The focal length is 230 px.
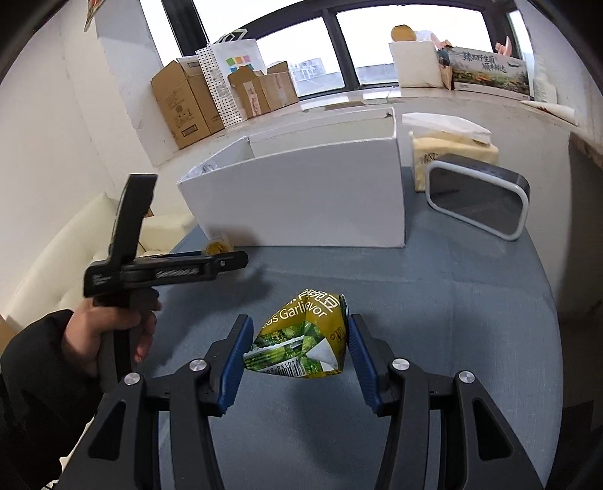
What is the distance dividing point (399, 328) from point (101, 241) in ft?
4.449

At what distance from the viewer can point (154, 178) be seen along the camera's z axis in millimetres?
166

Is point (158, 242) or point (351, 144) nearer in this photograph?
point (351, 144)

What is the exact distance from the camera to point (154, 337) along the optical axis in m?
0.241

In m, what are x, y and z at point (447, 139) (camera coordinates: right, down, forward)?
(0.203, -0.163, 0.233)

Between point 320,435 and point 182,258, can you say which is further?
point 182,258

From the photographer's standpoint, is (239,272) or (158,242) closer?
(239,272)

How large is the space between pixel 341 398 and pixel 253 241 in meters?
0.227

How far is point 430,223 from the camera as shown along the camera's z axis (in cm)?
24.6

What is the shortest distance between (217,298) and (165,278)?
0.329 feet

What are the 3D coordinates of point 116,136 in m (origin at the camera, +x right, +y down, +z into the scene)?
(-0.851, -0.582, 0.722)

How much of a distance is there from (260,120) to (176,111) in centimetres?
50.4

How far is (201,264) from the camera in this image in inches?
7.30

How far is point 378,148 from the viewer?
16.9 centimetres

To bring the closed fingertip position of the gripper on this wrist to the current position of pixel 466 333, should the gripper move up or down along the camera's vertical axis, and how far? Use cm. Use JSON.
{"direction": "down", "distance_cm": 2.1}

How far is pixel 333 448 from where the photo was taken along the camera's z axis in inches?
4.58

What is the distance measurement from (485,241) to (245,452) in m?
0.308

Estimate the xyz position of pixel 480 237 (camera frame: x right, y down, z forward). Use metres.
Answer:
(0.210, -0.026, 0.204)

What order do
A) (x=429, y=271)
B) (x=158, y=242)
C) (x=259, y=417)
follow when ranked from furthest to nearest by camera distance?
1. (x=158, y=242)
2. (x=429, y=271)
3. (x=259, y=417)

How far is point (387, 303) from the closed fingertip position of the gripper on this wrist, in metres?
0.100

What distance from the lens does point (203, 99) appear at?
0.696 m

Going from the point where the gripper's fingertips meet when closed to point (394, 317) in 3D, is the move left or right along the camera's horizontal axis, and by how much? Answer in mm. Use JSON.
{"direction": "right", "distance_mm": 80}

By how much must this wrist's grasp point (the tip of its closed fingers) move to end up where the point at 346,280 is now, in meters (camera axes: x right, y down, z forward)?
(0.047, -0.017, 0.096)

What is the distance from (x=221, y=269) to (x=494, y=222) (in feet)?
0.991

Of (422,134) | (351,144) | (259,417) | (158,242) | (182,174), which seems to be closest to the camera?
(259,417)

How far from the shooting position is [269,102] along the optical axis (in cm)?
70.6

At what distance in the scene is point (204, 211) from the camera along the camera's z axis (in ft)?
0.986
